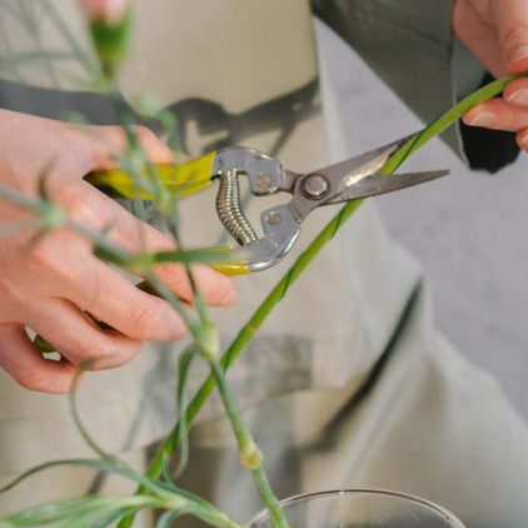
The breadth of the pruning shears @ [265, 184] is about 5 cm.
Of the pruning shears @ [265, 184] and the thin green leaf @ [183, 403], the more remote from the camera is the pruning shears.
